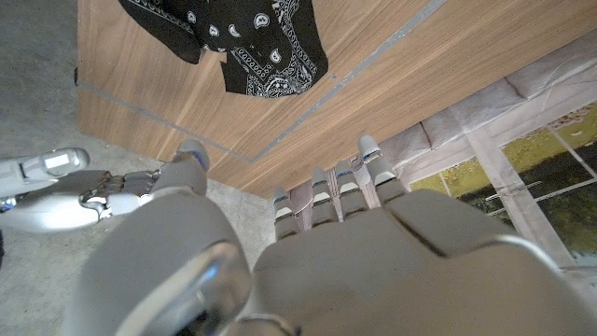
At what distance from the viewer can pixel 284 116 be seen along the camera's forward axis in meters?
0.581

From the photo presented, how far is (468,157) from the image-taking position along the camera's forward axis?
1.578 feet

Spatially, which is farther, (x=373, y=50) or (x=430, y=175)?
(x=430, y=175)

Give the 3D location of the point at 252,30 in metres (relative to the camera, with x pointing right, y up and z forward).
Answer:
(-0.058, 0.182, 0.288)

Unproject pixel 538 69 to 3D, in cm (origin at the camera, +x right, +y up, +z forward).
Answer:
(50.9, 19.9, 43.3)

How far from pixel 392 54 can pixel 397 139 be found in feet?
0.897

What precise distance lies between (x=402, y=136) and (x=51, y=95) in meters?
1.075

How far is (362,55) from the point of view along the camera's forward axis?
1.443 feet

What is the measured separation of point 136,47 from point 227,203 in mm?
592

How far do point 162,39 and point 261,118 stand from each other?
28.0 cm

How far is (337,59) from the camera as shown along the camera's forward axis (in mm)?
448

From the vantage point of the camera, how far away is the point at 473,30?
0.398 meters

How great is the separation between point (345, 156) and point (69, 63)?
969mm

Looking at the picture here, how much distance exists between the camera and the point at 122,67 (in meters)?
0.467

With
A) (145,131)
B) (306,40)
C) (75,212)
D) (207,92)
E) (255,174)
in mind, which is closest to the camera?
(75,212)

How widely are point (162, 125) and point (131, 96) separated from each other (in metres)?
0.101

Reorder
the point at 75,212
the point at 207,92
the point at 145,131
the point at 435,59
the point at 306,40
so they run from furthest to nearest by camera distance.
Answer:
the point at 145,131 → the point at 207,92 → the point at 435,59 → the point at 306,40 → the point at 75,212

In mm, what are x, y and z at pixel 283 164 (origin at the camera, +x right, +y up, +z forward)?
(-41, 30, 780)

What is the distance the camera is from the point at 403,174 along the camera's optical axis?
0.595 m

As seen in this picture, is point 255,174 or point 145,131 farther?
point 255,174

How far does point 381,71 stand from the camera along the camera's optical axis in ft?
1.535

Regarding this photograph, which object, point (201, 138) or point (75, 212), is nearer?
point (75, 212)

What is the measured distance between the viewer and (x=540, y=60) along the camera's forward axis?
43.7 cm
